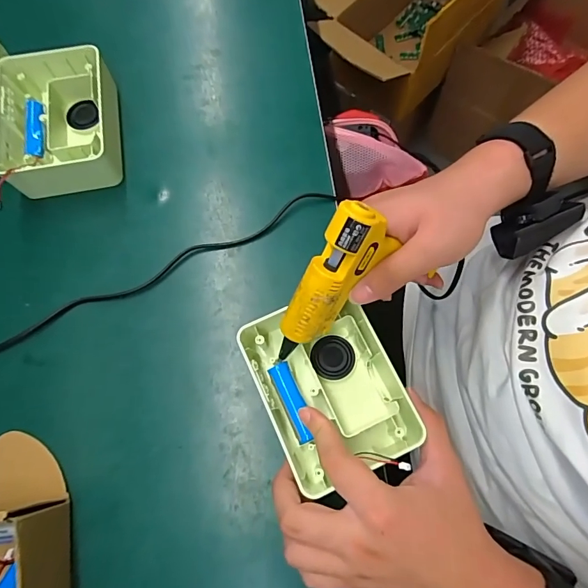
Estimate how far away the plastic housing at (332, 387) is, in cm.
34.6
